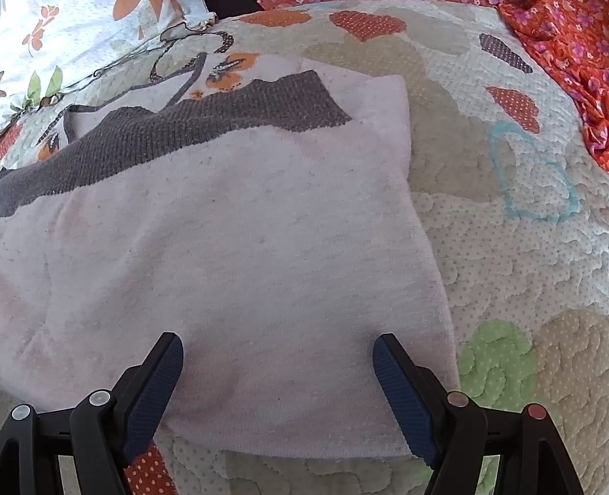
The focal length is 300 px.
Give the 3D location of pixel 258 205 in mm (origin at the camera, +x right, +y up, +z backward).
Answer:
(-22, 20, -142)

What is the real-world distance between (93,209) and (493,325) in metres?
0.234

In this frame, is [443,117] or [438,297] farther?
[443,117]

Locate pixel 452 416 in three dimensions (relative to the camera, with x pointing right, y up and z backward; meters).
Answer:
(0.041, -0.045, -0.065)

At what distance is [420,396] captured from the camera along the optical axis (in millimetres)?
74

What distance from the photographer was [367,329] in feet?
0.392

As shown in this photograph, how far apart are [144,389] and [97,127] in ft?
0.685

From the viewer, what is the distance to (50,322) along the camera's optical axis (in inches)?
4.78

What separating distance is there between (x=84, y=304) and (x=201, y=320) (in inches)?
2.70

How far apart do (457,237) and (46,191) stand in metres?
0.279

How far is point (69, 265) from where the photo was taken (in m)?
0.133

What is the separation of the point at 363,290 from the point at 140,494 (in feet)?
0.491

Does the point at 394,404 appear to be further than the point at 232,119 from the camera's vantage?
No

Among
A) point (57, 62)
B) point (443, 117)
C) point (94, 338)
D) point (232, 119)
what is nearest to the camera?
point (94, 338)

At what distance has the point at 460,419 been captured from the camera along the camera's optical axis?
0.063 meters

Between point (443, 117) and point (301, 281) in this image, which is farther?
point (443, 117)

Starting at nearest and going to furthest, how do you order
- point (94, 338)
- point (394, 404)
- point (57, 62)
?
point (394, 404) < point (94, 338) < point (57, 62)

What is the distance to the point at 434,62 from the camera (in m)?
0.229

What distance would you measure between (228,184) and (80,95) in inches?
13.36

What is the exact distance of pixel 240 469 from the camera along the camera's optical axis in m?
0.106

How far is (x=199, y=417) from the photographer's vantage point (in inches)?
4.30

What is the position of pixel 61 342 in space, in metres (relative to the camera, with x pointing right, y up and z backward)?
(-0.129, -0.051, -0.117)

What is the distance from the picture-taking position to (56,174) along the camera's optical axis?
166 millimetres
